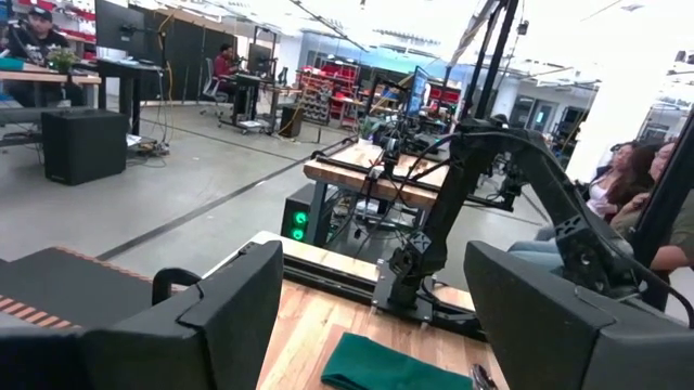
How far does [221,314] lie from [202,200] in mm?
3422

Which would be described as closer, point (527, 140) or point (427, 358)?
point (527, 140)

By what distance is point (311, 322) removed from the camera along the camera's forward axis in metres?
0.660

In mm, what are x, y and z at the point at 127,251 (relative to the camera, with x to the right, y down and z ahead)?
(-1434, 349, 2250)

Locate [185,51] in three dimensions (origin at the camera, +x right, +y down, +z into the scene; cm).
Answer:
(-242.9, -218.0, 518.3)

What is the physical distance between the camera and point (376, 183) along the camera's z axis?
1763 mm

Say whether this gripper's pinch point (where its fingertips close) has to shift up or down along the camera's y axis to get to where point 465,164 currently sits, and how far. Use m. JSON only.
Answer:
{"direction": "up", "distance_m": 0.077}

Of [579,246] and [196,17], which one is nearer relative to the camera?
[579,246]

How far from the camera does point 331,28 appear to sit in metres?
5.365

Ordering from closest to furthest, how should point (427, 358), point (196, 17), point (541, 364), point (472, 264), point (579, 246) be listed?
point (541, 364), point (472, 264), point (579, 246), point (427, 358), point (196, 17)

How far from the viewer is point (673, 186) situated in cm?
56.0

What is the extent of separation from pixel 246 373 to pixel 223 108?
686.7cm

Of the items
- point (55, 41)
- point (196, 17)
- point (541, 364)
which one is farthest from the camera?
point (196, 17)

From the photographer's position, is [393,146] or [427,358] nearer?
[427,358]

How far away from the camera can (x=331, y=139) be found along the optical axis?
5.630m

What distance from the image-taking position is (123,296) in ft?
6.034

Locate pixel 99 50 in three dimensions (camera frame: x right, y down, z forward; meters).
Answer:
(-2.528, -1.492, 3.508)

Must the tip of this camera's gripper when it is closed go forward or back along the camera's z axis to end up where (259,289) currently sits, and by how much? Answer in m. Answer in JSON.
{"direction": "back", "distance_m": 0.026}

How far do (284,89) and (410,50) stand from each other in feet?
6.723

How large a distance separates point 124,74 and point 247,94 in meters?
2.342

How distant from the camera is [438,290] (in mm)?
817

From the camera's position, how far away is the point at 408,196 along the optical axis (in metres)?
1.698

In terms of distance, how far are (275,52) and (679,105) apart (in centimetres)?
555.0

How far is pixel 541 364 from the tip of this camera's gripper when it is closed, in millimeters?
51

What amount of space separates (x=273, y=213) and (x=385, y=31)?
138.85 inches

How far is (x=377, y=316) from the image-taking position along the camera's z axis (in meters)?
0.714

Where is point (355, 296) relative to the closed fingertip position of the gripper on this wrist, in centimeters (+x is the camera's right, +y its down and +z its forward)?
(0.2, 19.2, 64.2)
